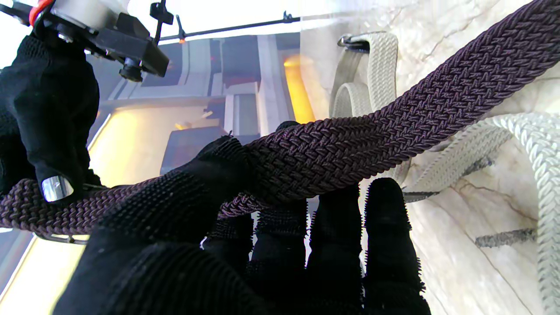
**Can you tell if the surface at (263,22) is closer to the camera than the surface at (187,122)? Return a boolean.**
False

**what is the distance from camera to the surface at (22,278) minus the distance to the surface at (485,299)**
233 millimeters

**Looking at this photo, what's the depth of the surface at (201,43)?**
959 millimeters

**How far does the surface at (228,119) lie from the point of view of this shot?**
719 millimeters

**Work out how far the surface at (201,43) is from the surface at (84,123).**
876 millimeters

